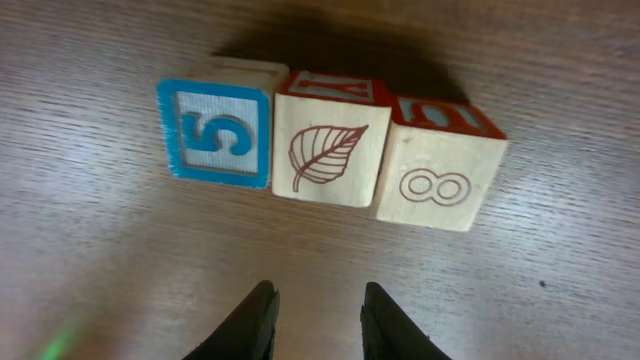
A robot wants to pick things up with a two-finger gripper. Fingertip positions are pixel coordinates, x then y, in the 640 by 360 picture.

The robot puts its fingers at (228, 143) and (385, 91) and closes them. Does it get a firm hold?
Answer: No

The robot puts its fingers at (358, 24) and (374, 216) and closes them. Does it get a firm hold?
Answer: Yes

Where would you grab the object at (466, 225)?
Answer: [[310, 208], [355, 7]]

